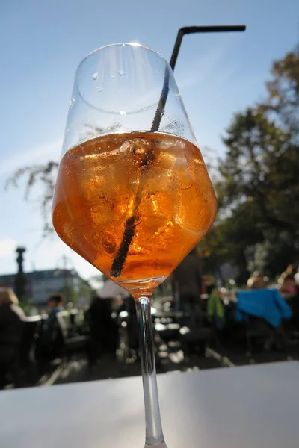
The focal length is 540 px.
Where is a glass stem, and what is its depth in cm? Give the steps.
Pixel: (149, 375)
Endpoints: (143, 297), (156, 446)
Span in pixels = √((156 - 143)² + (446 - 297)²) = 150 px
Physical span ≈ 8.2 cm
Depth = focal length · physical span / span in pixels = 540 · 8.2 / 150 = 29.5 cm
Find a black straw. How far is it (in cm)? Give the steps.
Pixel: (155, 128)
Endpoints: (112, 275), (199, 27)
Span in pixels = √((199 - 112)² + (275 - 27)²) = 263 px
Physical span ≈ 16.2 cm
Depth = focal length · physical span / span in pixels = 540 · 16.2 / 263 = 33.3 cm
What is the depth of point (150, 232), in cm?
32.9
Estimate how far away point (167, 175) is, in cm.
34.0
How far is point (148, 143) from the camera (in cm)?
34.3
